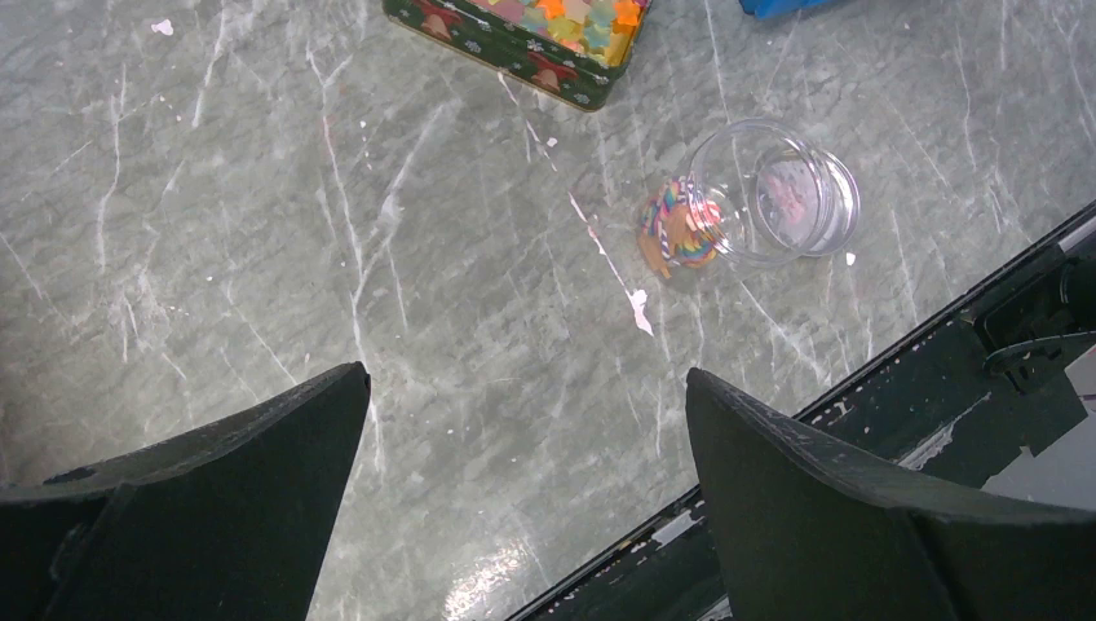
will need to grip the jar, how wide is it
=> 11.1 cm
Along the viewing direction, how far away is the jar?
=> 41.7 cm
